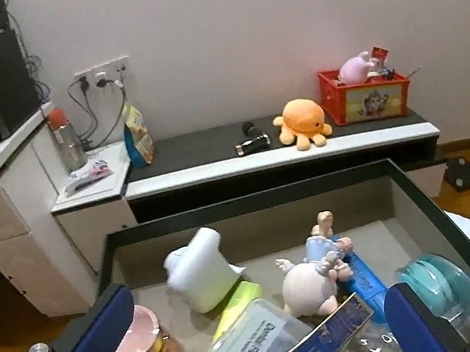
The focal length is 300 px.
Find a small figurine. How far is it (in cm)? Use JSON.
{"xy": [300, 121], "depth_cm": 97.2}
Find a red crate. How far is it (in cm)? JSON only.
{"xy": [350, 104], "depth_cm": 104.2}
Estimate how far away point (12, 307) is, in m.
1.078
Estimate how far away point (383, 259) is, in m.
0.252
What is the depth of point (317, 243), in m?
0.226
